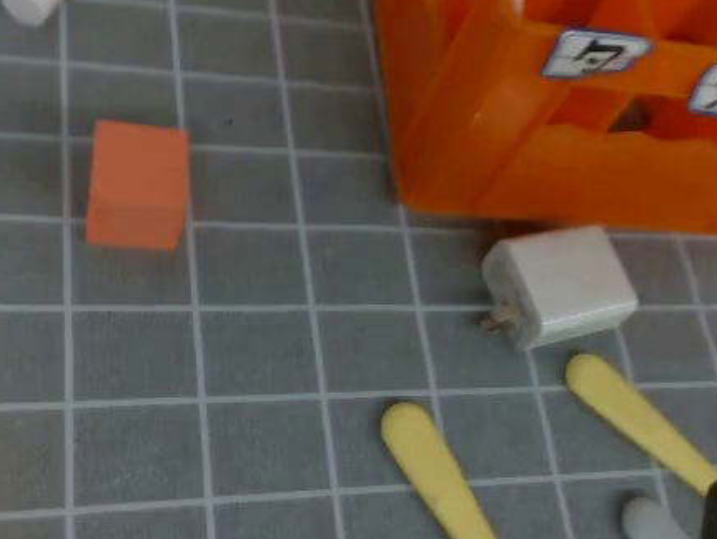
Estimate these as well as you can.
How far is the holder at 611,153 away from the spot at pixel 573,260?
4.9 cm
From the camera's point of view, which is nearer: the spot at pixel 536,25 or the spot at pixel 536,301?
The spot at pixel 536,25
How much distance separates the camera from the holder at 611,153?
43.3 cm
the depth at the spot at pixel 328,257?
44.1 cm
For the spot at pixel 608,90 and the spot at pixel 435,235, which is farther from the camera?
The spot at pixel 435,235
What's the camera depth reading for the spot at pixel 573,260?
44.1 cm
